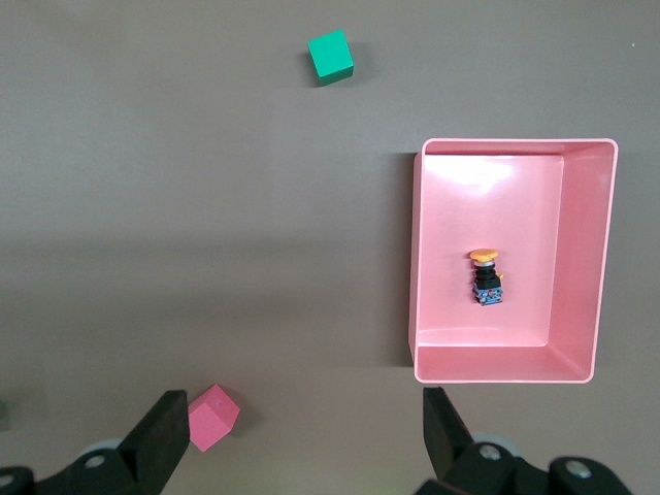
[request] What's the distance from my viewpoint to the surface at 497,179 in mm?
[reply] It's 592 mm away.
[request] I'd like the distance from the camera to the surface at 332,432. (in mm)
[reply] It's 662 mm away.
[request] Let me check the distance from the surface at 297,420 to the surface at 286,259. (in mm)
[reply] Around 272 mm, point to point.
[request] What distance separates the surface at 632,315 from the surface at 448,66 in mm?
[reply] My estimate is 479 mm.
[request] What distance separates the surface at 444,386 from the surface at 332,432 in mm?
[reply] The distance is about 201 mm.
[request] Along the viewing direction, how far away is the surface at 632,315 in mm?
[reply] I'd estimate 619 mm.
